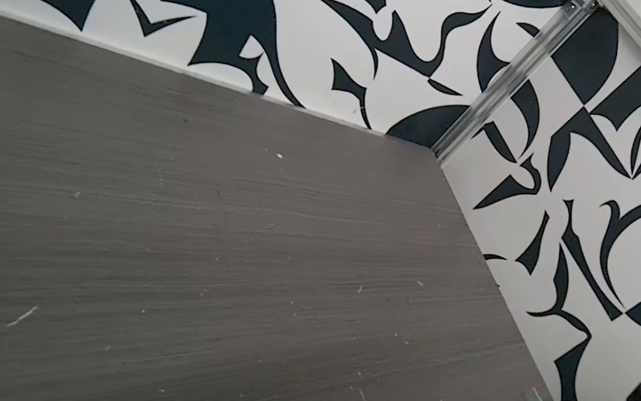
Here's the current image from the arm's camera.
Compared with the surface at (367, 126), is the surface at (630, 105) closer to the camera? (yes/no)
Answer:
Yes.
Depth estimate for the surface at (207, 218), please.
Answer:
24.2 in.
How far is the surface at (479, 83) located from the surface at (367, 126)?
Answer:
9.5 in.
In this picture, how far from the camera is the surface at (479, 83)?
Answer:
38.1 in.
